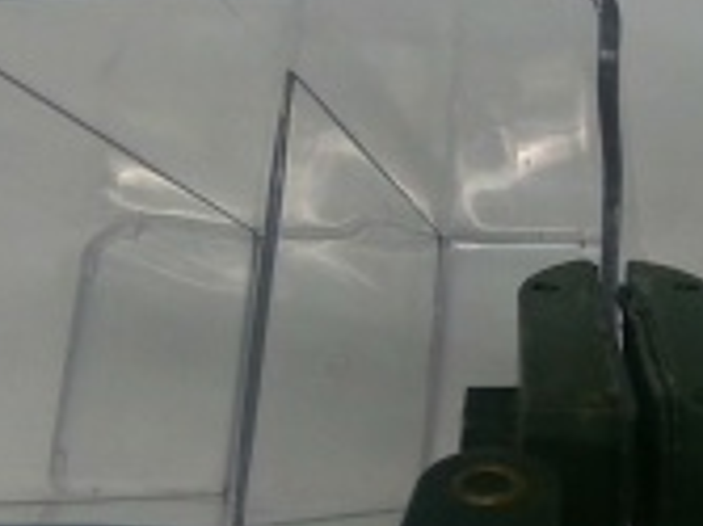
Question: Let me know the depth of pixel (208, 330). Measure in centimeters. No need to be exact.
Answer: 21cm

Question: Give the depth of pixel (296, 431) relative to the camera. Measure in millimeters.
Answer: 193mm

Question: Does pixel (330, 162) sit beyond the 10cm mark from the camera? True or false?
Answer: True

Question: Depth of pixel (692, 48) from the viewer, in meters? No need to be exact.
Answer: 0.19m

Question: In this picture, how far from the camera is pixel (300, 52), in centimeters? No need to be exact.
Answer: 22cm

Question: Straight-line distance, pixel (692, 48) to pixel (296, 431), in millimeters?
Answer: 115mm

